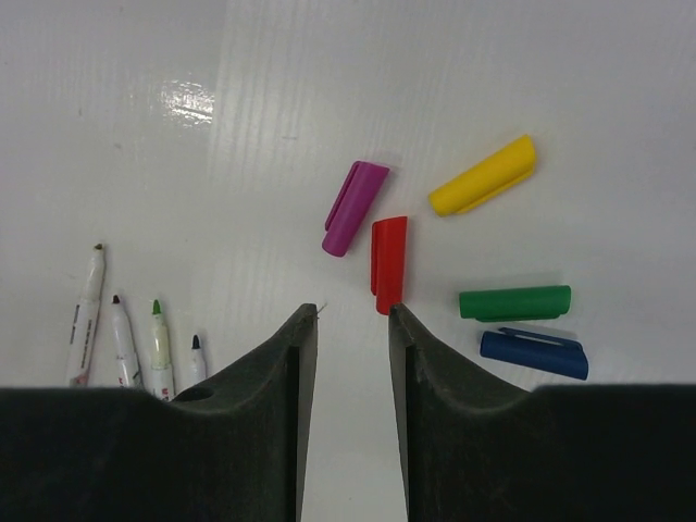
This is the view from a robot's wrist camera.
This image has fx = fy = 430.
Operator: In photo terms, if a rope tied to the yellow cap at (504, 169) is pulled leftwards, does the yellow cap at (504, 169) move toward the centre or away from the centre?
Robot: Toward the centre.
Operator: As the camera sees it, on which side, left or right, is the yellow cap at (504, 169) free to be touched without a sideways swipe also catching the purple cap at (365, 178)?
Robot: Right.
